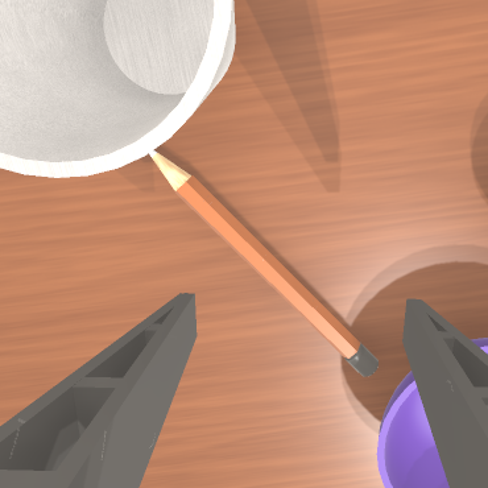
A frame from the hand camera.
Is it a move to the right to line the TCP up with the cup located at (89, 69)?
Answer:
No
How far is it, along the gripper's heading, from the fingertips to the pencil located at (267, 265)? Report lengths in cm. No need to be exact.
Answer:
~4 cm
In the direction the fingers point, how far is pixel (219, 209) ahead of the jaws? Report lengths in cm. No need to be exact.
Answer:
~4 cm
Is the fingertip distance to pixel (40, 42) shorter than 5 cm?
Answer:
No
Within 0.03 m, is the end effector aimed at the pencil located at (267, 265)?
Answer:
Yes
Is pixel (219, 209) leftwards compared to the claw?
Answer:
Yes
